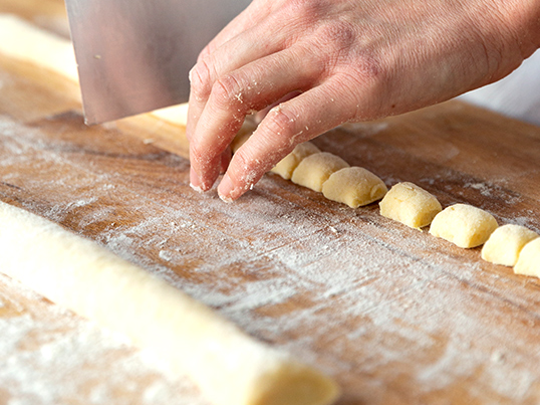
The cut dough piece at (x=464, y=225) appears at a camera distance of 20 inches.
